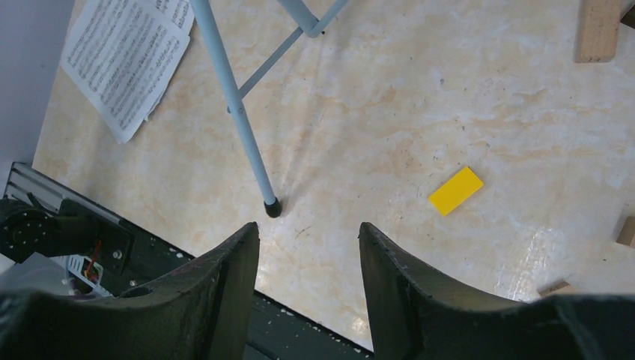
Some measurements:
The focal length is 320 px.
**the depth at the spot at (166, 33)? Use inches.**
Estimated at 20 in.

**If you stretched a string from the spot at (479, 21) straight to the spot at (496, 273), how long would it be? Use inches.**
~10 in

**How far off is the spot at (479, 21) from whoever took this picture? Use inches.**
Around 13 in.

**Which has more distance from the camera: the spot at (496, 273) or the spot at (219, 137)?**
I'd go with the spot at (219, 137).

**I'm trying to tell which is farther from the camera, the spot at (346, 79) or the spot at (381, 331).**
That's the spot at (346, 79).

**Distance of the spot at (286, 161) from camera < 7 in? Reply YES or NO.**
NO

